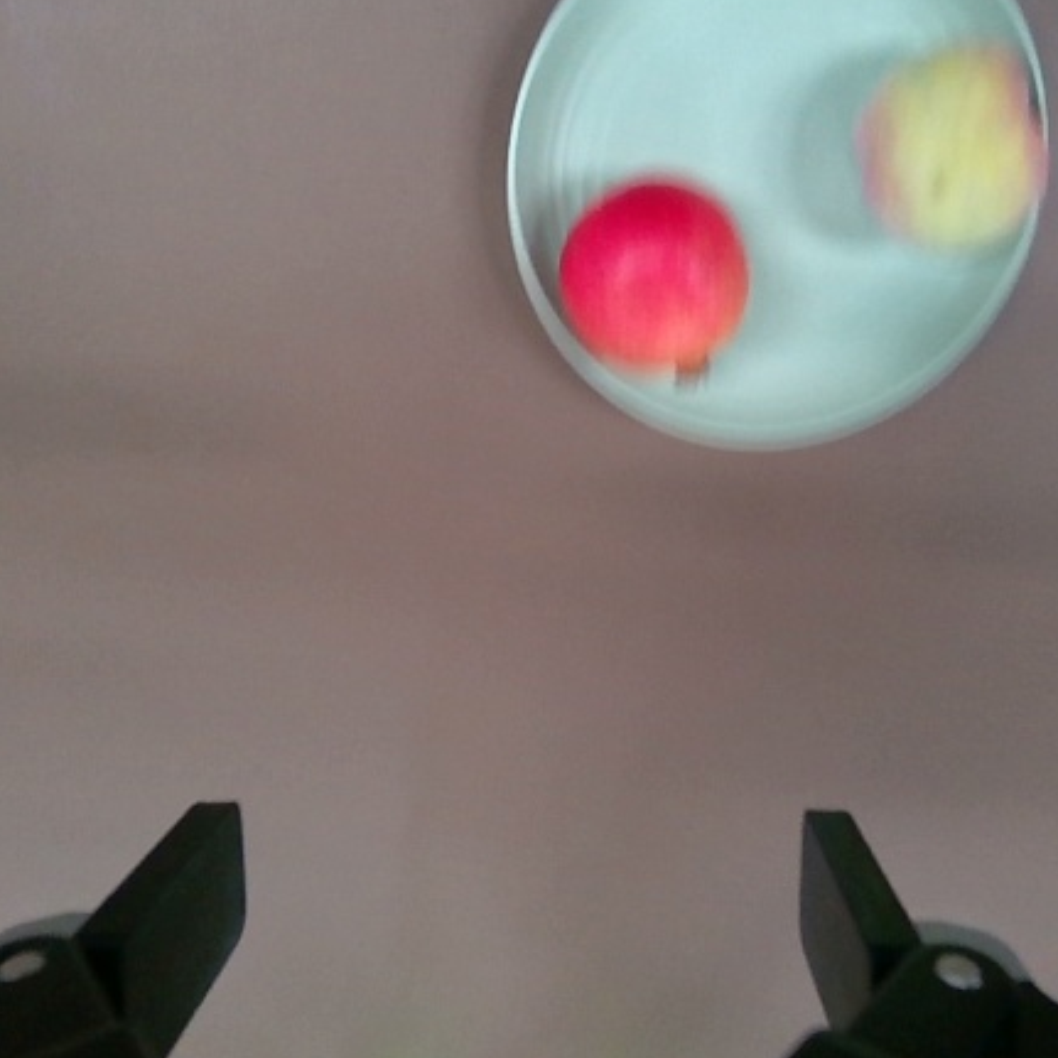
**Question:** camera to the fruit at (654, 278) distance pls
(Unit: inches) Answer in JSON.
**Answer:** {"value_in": 14.4}

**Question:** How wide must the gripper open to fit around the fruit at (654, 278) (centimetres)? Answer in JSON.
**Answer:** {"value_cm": 7.8}

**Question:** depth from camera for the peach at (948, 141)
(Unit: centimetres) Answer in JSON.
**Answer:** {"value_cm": 36.1}

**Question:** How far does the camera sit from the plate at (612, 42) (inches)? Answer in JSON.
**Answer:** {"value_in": 15.4}

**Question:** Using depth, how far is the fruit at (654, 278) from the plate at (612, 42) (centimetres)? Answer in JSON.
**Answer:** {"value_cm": 10.8}

